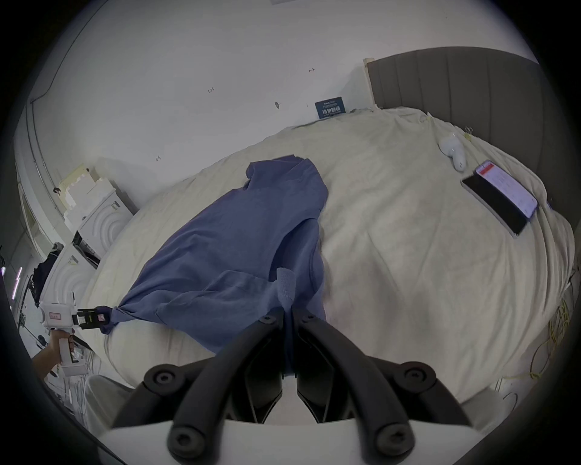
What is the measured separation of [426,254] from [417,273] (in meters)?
0.030

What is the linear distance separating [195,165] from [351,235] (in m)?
1.281

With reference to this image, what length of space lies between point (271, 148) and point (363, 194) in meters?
0.535

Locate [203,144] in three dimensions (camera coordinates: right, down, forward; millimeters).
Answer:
(-613, -617, 1000)

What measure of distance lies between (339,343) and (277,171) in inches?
14.31

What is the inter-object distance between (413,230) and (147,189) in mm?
1810

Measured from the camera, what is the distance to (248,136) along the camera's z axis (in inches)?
39.29

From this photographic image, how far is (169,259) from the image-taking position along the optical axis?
0.275 metres

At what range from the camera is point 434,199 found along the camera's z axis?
0.212 meters

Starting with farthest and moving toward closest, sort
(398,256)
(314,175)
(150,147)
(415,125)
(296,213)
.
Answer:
(150,147) → (415,125) → (314,175) → (296,213) → (398,256)

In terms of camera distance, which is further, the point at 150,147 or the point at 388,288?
the point at 150,147

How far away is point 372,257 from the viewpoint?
0.650 feet

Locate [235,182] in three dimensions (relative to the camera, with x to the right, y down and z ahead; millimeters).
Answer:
(-176, -159, 512)

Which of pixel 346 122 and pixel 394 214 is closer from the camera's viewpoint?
pixel 394 214

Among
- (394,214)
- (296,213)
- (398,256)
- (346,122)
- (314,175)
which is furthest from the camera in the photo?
(346,122)

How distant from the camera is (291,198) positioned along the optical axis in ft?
1.019

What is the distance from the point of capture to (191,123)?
0.885 m

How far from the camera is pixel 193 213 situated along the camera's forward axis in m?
0.477

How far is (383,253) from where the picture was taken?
19.5 cm

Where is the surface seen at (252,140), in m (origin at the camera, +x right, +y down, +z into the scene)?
(-0.254, -0.613, 1.013)

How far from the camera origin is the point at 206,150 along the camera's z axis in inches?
40.67

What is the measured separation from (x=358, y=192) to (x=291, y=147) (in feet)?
1.262

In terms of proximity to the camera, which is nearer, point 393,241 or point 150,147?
point 393,241
